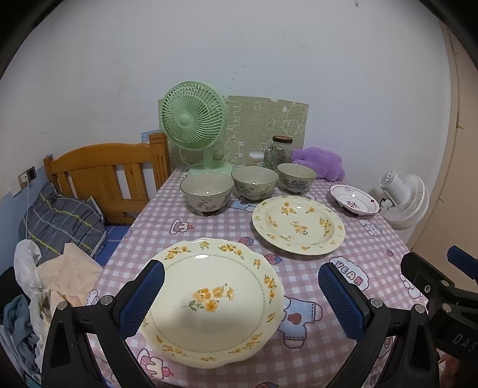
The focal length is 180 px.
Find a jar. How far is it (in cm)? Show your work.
Pixel: (277, 152)
Endpoints: (264, 152), (292, 153)
Size in pixels = √((292 − 264)² + (153 − 152)²) = 28 px
True size ≈ 9.7 cm
Distance from the camera = focal length × true size / size in pixels = 180 × 9.7 / 28 = 62.4 cm
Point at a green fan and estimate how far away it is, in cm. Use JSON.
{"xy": [193, 111], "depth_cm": 42.5}
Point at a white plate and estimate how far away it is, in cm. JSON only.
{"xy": [299, 225], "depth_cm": 40.2}
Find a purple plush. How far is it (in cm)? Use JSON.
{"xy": [326, 163], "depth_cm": 62.7}
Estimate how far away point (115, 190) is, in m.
0.770
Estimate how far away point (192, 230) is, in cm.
38.0
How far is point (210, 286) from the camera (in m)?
0.261
